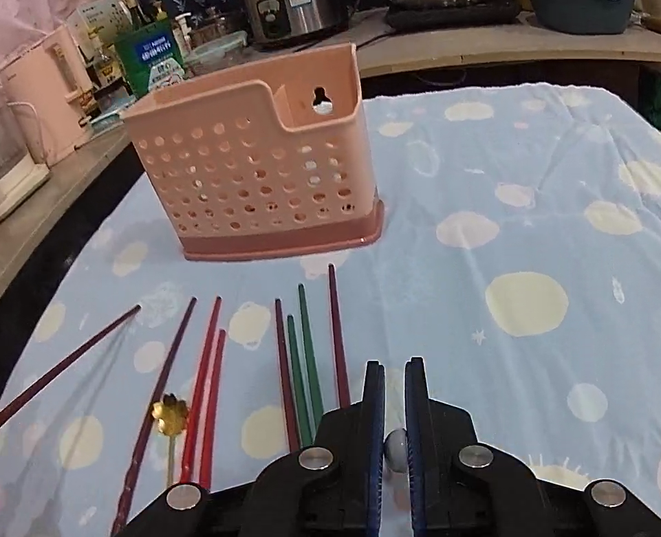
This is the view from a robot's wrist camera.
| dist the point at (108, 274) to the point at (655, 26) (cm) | 104.7 |
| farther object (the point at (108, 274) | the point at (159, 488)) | point at (108, 274) |
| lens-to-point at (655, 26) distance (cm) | 58.8 |
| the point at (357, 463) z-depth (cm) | 7.3 |
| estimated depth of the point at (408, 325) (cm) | 26.4 |
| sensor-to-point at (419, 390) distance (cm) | 9.6 |
